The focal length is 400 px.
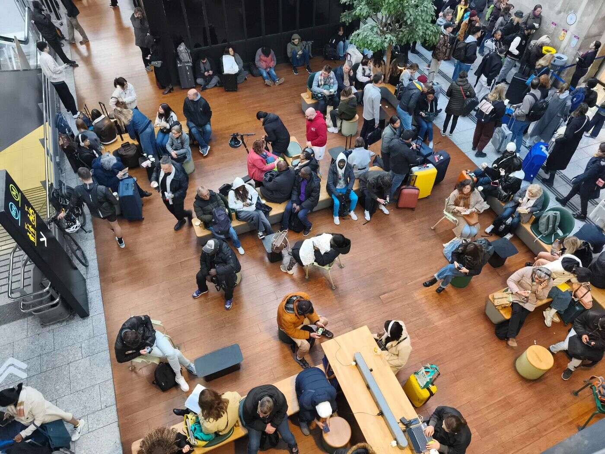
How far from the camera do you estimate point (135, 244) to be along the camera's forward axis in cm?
767

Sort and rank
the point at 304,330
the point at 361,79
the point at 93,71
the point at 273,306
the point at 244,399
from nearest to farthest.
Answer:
the point at 244,399, the point at 304,330, the point at 273,306, the point at 361,79, the point at 93,71

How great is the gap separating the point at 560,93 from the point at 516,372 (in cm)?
599

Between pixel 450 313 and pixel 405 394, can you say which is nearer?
pixel 405 394

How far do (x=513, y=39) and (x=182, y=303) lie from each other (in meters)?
10.9

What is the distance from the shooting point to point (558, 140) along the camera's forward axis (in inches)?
327

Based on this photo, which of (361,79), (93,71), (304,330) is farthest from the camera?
(93,71)

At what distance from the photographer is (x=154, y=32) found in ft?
33.8

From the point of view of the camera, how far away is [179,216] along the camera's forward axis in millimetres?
7797

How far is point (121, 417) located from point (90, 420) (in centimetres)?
40

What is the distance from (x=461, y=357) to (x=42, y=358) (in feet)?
21.1

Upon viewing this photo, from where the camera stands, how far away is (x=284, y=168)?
23.8ft

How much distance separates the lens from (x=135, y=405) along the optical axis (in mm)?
5703

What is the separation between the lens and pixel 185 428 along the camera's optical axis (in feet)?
16.0

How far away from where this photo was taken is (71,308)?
257 inches

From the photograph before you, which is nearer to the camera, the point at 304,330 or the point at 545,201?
the point at 304,330

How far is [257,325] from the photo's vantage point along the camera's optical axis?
21.4ft

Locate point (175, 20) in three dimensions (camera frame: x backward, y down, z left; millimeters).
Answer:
(-10367, -5339, 3289)

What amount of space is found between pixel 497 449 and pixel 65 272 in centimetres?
677

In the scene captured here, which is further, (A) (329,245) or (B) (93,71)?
(B) (93,71)

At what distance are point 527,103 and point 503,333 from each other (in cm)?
519

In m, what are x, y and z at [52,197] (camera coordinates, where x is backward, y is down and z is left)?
(-7.06, -0.52, 4.41)

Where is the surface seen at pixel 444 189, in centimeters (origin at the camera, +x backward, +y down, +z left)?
(-873, -82, -310)
